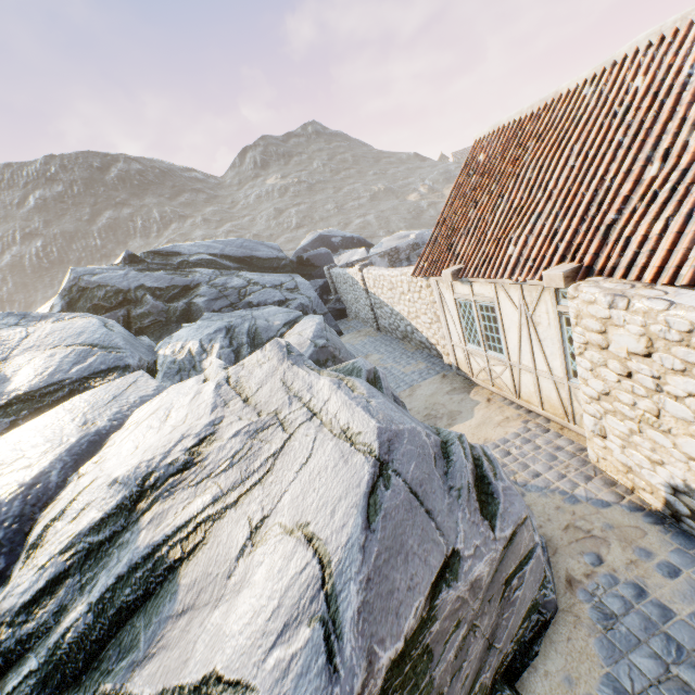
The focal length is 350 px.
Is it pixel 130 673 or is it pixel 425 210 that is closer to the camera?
pixel 130 673

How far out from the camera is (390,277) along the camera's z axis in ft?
42.0

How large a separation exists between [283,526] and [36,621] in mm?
2346

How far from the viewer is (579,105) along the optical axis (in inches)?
258

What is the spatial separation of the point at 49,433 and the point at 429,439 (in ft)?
20.8

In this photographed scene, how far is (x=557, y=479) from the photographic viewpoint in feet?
18.5

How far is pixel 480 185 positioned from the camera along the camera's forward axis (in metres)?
8.72

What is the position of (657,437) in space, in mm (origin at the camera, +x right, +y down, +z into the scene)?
(3806, 1100, 4266)

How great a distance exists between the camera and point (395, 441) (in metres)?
3.12

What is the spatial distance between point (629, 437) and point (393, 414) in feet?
11.9

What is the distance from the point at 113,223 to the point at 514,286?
299 ft

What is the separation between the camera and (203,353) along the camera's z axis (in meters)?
11.1

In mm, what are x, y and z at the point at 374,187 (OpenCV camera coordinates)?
(6068, -36529, 79250)

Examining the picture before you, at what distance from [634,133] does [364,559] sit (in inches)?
273

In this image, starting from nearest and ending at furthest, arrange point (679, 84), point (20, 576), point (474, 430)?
point (20, 576)
point (679, 84)
point (474, 430)

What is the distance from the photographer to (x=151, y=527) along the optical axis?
10.7 ft

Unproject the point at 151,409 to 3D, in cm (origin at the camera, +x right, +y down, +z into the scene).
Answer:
(-296, 94, 525)

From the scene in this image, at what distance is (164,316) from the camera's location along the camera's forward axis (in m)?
16.2

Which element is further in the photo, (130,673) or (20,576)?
(20,576)

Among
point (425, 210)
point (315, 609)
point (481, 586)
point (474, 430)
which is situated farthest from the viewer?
point (425, 210)

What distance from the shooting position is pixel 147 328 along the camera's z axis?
16250 mm

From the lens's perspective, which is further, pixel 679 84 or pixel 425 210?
pixel 425 210

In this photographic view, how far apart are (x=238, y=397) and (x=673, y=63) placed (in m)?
7.94
